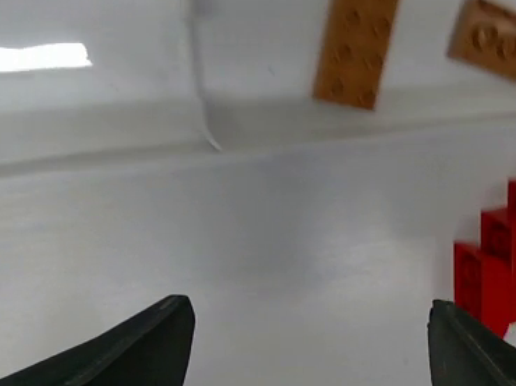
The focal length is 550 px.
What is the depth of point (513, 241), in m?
0.31
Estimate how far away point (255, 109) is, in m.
0.26
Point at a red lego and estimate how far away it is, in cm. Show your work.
Pixel: (481, 272)
Endpoints: (455, 289), (511, 289)
Apparent size = 511 - 455 = 56 px
Real size ≈ 3.4 cm
Depth = focal length × real size / apparent size = 550 × 3.4 / 56 = 33.4 cm
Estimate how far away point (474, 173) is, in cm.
32.0
